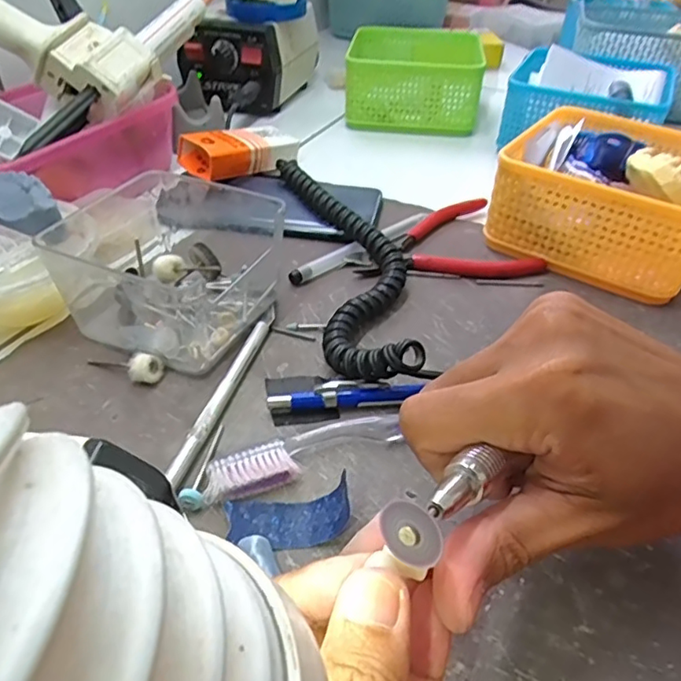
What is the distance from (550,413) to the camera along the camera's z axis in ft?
0.537

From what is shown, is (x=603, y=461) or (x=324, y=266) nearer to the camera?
(x=603, y=461)

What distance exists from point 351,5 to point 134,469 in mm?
791

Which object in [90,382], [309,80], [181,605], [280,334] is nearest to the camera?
[181,605]

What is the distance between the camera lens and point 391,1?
76.8cm

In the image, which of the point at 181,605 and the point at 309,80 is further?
the point at 309,80

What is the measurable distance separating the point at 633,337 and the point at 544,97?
364 millimetres

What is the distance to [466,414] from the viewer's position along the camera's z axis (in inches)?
6.87

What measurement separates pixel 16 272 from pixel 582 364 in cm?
27.7

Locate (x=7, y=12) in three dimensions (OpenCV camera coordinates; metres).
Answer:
(-0.225, -0.222, 0.393)

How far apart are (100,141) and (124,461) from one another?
314 mm

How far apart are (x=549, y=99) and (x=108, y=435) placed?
1.407 ft

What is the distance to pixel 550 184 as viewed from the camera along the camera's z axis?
355 millimetres

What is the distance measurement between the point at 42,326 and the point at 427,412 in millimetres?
244

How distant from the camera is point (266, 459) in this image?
249mm

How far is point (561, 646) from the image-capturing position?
0.205m

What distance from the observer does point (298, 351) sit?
31.9 centimetres

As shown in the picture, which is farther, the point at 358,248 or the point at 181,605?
the point at 358,248

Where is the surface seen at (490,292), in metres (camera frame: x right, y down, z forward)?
(0.094, -0.030, 0.364)

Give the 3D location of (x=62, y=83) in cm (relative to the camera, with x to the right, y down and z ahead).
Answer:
(-19.7, -18.2, 41.2)

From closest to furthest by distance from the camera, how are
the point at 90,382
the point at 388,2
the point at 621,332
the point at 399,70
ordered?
the point at 621,332 → the point at 90,382 → the point at 399,70 → the point at 388,2

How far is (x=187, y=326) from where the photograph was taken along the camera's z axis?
317 millimetres

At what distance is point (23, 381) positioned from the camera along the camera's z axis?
0.296 m
